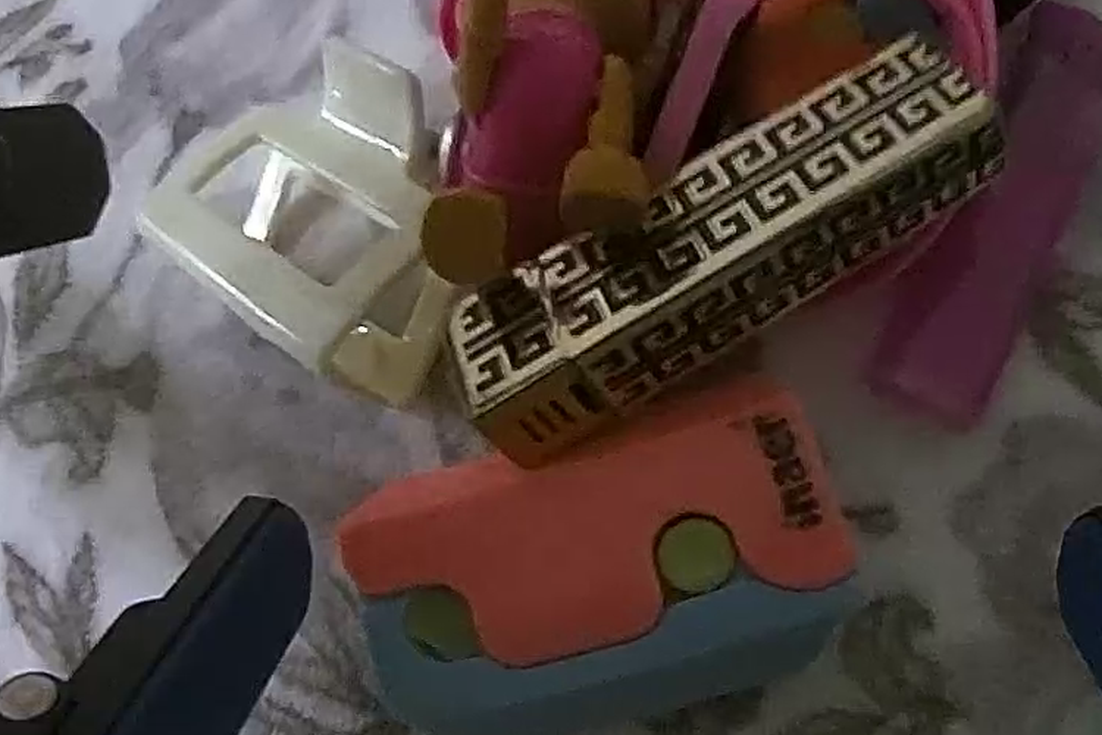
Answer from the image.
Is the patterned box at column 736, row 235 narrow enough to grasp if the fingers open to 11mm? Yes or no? No.
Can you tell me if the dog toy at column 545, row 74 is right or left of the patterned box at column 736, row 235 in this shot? left
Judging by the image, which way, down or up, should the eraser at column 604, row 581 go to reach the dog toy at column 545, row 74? up
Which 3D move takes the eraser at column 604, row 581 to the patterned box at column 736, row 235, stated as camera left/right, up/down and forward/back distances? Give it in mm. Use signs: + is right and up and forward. 17, 46, 0
